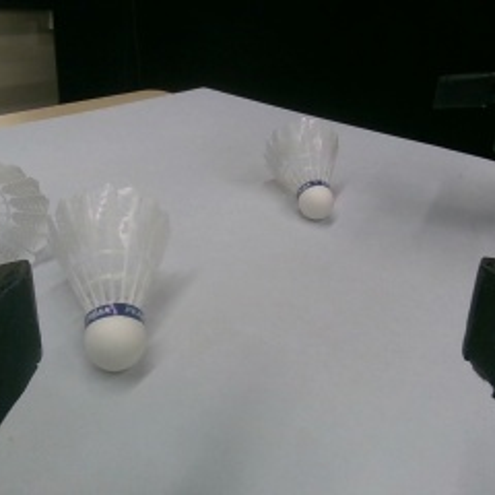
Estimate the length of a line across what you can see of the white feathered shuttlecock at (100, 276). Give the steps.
True size ≈ 7.8 cm
Opposite edges: (86, 351), (119, 187)
Size in pixels = √((119 − 86)² + (351 − 187)²) = 167 px
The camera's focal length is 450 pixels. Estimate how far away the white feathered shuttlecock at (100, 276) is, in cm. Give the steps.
Distance from the camera = focal length × true size ÷ size in pixels = 450 × 7.8 ÷ 167 = 21.0 cm
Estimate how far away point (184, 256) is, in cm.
27.4
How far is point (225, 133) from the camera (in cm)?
50.1
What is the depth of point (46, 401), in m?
0.17
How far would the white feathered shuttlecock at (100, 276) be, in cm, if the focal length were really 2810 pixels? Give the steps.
Distance from the camera = focal length × true size ÷ size in pixels = 2810 × 7.8 ÷ 167 = 131.2 cm
